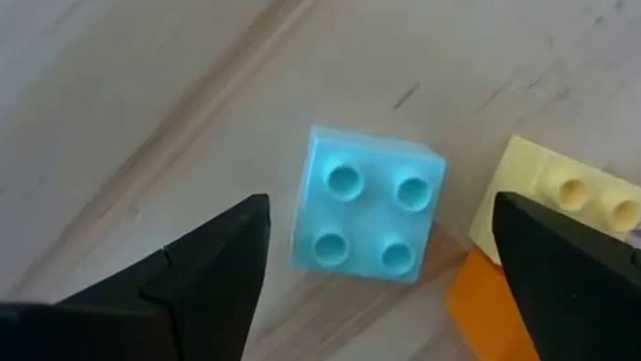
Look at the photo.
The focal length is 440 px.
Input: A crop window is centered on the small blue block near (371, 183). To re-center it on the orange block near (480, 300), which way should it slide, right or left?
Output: right
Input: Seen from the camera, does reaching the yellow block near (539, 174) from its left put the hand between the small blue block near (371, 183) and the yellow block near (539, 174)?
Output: yes
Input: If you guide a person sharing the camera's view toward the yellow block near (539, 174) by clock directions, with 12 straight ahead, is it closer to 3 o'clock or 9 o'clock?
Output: 3 o'clock
